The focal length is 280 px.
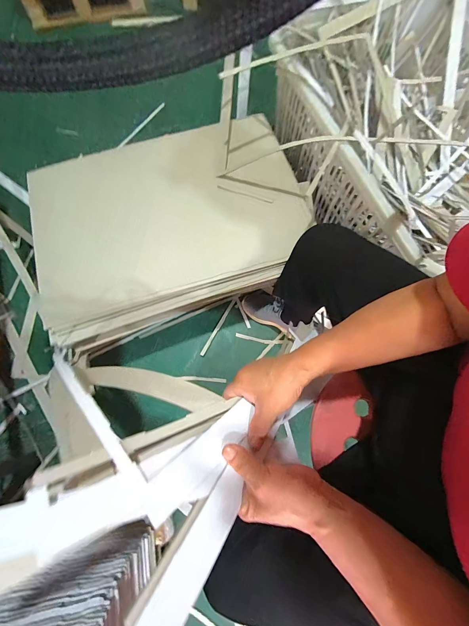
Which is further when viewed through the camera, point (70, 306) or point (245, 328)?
point (245, 328)

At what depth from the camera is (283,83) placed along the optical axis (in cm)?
81.1

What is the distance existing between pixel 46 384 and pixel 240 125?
40.41 inches

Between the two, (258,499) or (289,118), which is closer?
(258,499)

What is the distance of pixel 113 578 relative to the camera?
509mm

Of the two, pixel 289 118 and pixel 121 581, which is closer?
pixel 121 581

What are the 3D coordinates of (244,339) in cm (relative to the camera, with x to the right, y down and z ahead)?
(3.5, 8.9, 92.6)

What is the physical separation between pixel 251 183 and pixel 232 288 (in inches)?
12.73

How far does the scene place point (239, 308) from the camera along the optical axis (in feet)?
3.144

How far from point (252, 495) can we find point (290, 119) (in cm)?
96.3

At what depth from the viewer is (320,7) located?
0.752 metres

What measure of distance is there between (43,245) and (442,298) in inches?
35.45

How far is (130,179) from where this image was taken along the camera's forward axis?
0.781 metres

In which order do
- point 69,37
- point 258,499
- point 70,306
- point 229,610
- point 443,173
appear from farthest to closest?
point 69,37 → point 443,173 → point 70,306 → point 229,610 → point 258,499

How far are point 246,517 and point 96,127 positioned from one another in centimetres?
148.1

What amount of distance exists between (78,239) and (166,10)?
1362mm

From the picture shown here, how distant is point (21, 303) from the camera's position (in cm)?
93.9

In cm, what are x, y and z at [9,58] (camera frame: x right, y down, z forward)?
(-108.9, -123.1, 133.3)

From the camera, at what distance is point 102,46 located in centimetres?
138.9

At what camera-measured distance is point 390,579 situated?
0.244 meters

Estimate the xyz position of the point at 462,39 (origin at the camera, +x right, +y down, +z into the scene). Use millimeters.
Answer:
(650, -779, 787)

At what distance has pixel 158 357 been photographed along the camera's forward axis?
91.1cm

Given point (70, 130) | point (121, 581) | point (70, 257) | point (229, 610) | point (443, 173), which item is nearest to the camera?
point (229, 610)
